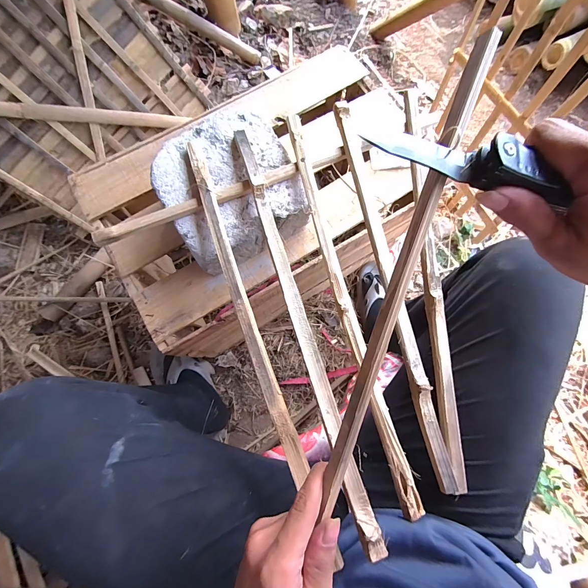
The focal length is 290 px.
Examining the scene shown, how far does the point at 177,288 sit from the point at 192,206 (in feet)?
0.48

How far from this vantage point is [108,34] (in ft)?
2.24

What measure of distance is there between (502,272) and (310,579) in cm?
35.1

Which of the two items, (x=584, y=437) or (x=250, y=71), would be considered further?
(x=250, y=71)

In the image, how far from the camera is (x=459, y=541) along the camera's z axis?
0.28 meters

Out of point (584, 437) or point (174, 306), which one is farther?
point (584, 437)

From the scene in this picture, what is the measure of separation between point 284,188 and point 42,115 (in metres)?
0.70

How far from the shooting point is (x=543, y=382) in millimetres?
312

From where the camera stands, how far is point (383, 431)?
313 mm

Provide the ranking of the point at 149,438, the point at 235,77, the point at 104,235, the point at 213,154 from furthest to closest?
the point at 235,77
the point at 213,154
the point at 104,235
the point at 149,438

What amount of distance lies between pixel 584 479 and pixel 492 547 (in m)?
0.69

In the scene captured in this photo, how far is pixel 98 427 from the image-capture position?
0.986ft

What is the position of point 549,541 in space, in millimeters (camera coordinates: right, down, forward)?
(499, 484, 555)

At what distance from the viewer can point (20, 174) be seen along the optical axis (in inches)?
28.65

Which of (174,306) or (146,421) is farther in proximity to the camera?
(174,306)

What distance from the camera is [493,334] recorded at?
1.072 ft

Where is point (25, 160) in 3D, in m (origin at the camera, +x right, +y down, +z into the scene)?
(-0.662, -0.330, 0.719)

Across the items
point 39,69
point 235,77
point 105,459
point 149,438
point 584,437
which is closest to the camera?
point 105,459

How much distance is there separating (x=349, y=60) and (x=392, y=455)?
683 millimetres

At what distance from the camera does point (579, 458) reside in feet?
2.40

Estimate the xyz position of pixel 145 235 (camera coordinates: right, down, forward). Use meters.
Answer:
(-0.252, -0.100, 0.491)

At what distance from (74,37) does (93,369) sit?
2.551 ft

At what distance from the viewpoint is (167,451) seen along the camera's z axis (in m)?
0.33
